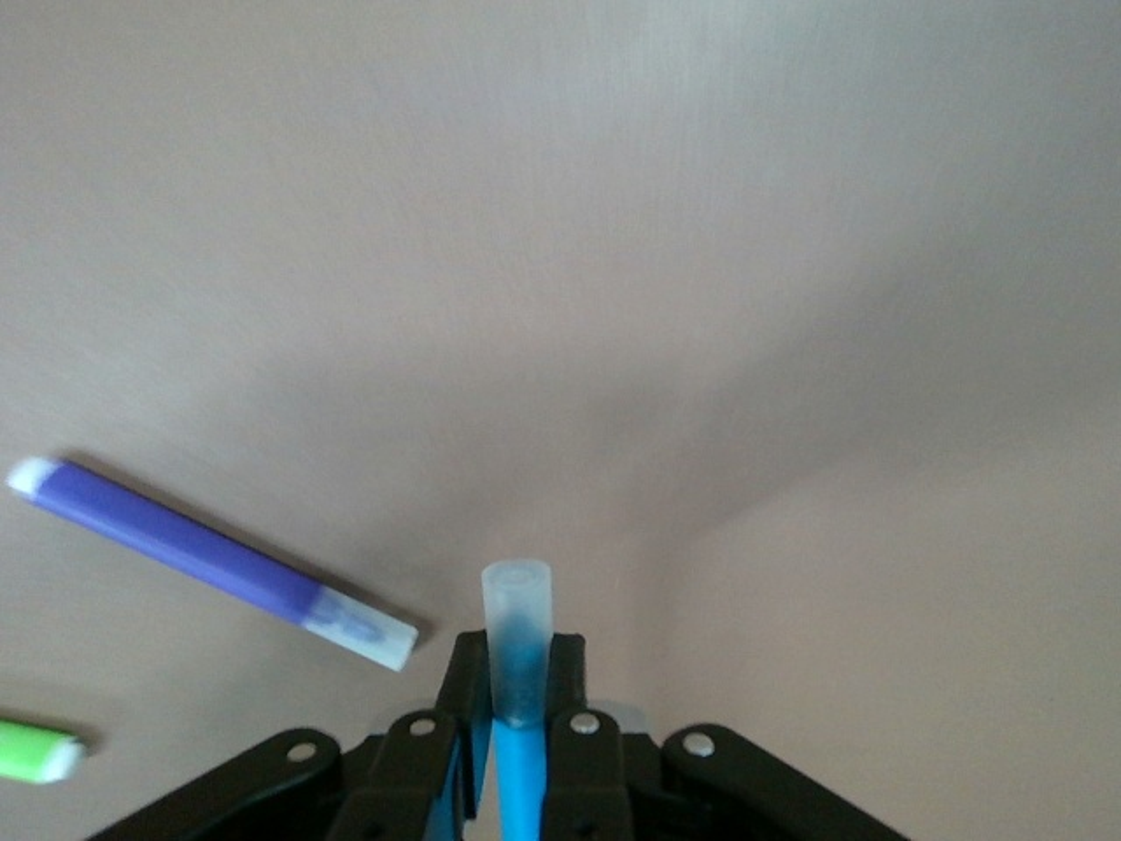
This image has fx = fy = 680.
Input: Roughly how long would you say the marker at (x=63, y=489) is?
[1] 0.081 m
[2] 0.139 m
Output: 2
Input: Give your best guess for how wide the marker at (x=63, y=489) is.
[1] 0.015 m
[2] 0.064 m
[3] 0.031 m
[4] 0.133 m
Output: 1
